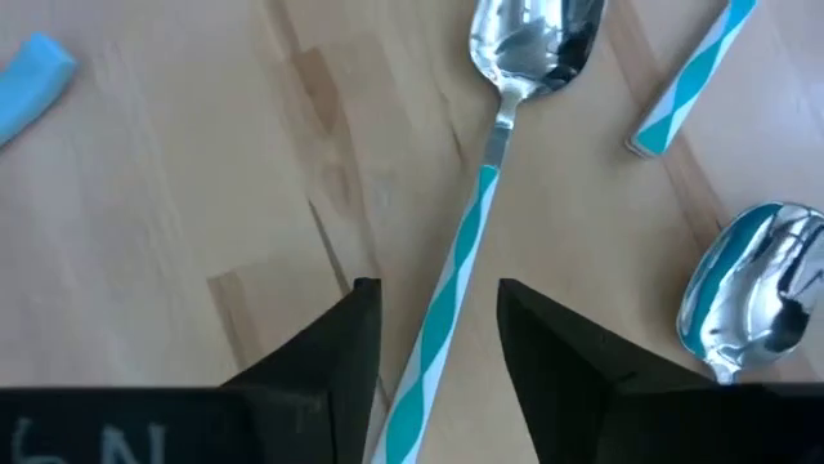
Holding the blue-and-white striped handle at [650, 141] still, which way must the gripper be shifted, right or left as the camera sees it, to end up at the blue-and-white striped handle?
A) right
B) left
A
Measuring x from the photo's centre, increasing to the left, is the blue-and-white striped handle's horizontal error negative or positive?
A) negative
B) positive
A
